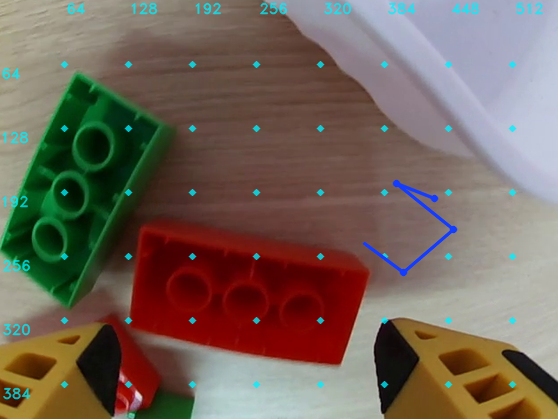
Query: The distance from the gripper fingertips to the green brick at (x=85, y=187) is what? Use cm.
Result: 6
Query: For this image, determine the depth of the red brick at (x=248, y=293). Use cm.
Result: 10
